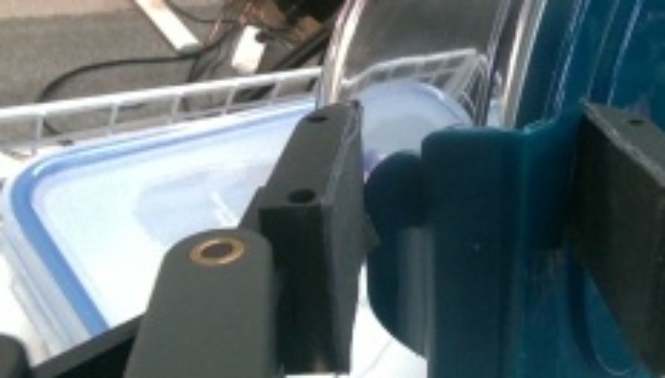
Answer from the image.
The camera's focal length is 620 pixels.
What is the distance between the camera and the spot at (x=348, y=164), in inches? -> 3.9 inches
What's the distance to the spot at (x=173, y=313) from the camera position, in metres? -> 0.069 metres
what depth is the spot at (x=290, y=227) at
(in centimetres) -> 8.3 centimetres
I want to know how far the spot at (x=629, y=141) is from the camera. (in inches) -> 3.5 inches
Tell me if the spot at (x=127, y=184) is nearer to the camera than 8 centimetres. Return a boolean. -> False
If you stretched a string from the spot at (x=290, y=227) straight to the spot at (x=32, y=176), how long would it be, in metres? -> 0.123 metres
